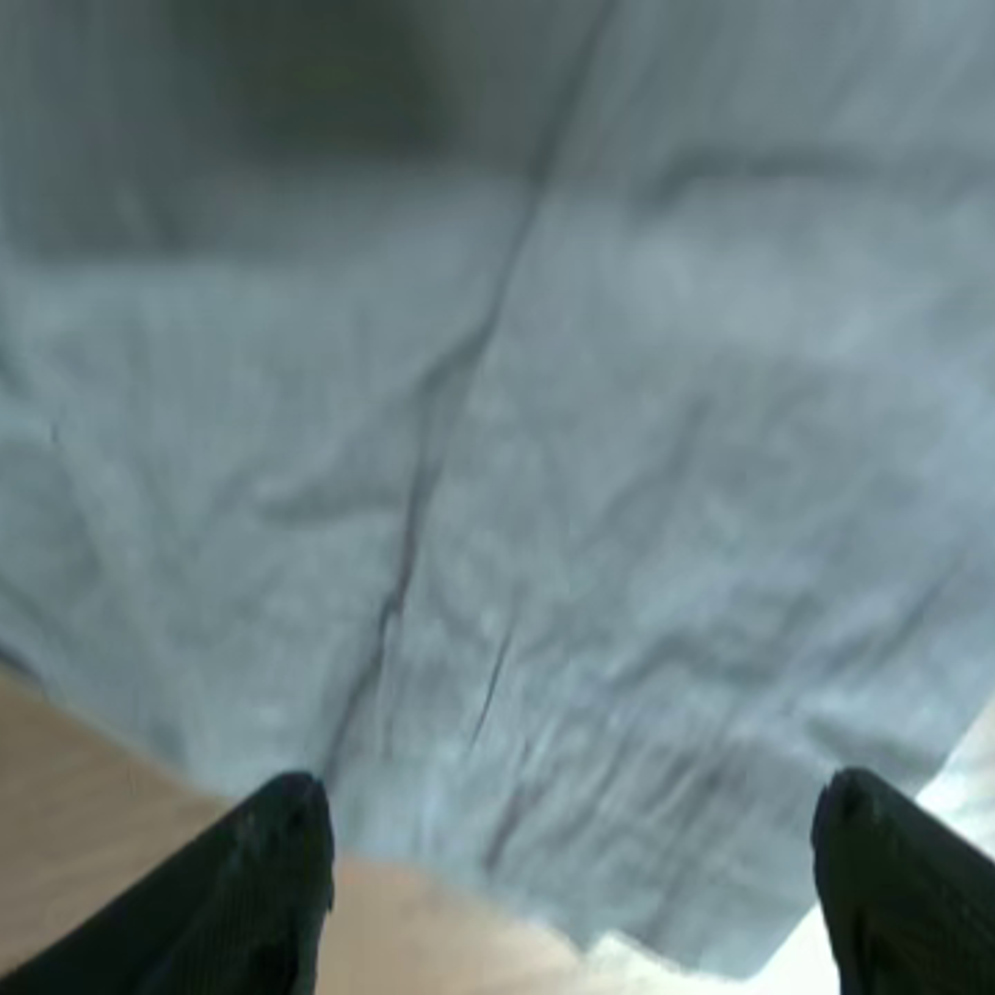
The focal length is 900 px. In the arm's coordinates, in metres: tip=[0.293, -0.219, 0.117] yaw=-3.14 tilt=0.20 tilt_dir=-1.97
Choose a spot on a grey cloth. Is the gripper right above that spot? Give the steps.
Grey cloth: pixel (534, 460)
Spot straight below the gripper: (533, 516)
Offset right in the image ~ 0.001 m
Offset up in the image ~ 0.013 m
Image right, in the arm's axes = (cos(yaw), sin(yaw)) = (cos(-3.14), sin(-3.14)) = (-1.000, -0.002)
Image up, in the arm's axes = (-sin(yaw), cos(yaw)) = (0.002, -1.000)
Move = offset right * image right + offset up * image up = 0.001 * (-1.000, -0.002) + 0.013 * (0.002, -1.000) = (-0.001, -0.013) m
Goal = tip + move = (0.293, -0.219) + (-0.001, -0.013) = (0.292, -0.232) m
Length of the move = sqrt((-0.001)**2 + (-0.013)**2) = 0.013 m
Lined up (within 0.02 m)? 0.013 < 0.02, so yes
